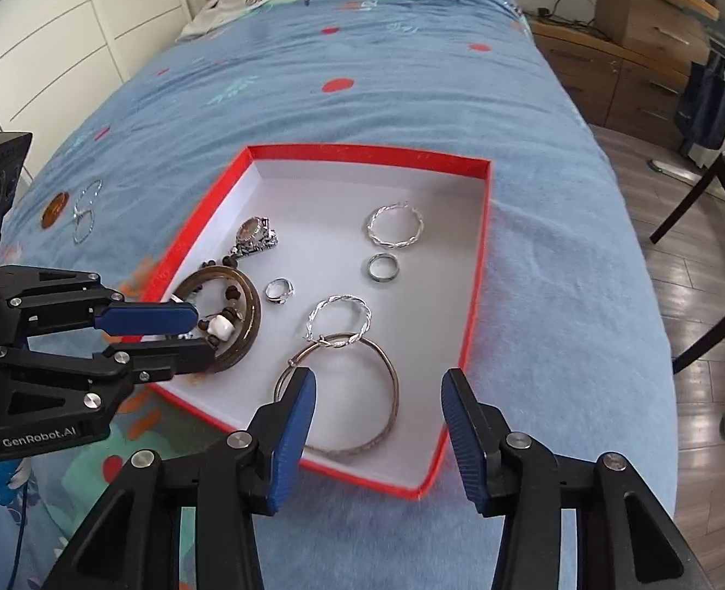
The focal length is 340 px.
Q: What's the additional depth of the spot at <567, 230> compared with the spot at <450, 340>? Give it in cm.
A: ~3.3cm
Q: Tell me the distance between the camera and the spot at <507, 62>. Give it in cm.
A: ~42.4cm
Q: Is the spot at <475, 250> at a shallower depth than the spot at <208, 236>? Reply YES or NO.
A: YES
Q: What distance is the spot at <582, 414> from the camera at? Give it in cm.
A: ~14.6cm
